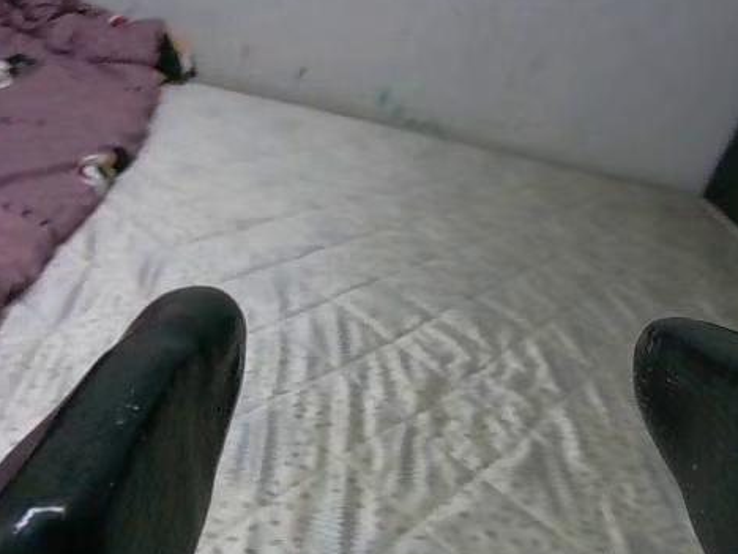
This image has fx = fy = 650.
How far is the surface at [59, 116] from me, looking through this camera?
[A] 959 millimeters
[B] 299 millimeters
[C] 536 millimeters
[A]
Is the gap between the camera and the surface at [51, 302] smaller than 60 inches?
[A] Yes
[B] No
[A]
